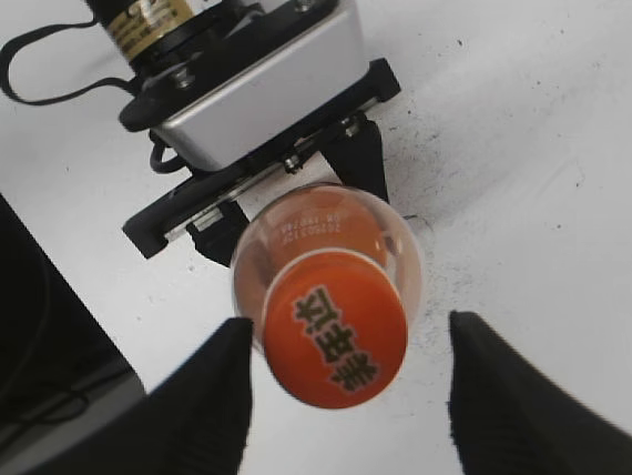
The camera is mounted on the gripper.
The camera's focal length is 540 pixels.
<question>Say whether I should move up or down, in my camera's view, to point at the cap at (x=334, y=336).</question>
<answer>up</answer>
